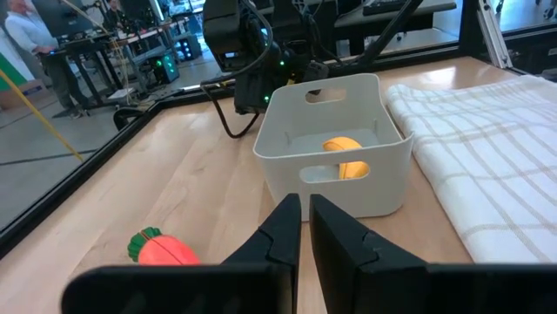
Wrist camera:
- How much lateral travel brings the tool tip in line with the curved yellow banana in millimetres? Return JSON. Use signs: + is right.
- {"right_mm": 58}
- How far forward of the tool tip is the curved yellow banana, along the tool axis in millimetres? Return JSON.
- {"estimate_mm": 148}
